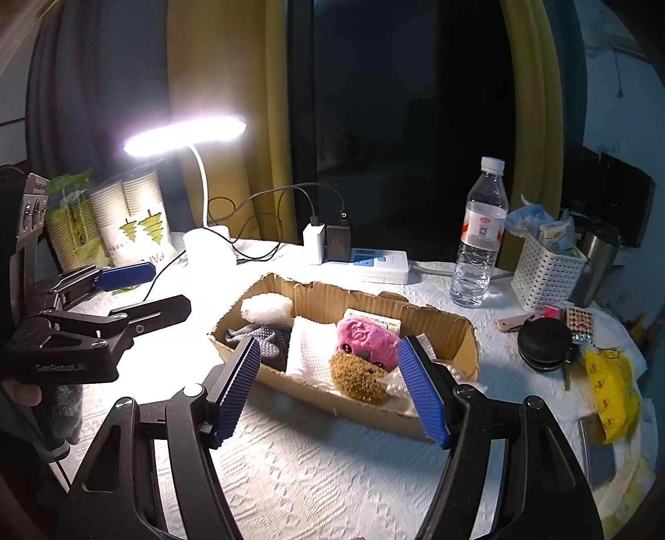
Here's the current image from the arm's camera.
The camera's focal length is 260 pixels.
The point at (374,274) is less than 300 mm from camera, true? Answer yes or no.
no
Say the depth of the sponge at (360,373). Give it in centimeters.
21.1 cm.
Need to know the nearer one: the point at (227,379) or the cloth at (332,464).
The point at (227,379) is in front.
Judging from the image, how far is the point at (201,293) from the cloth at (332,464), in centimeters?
The distance is about 33.3 cm.
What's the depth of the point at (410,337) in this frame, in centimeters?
It's 11.2 cm away.
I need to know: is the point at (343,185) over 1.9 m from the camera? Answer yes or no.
no
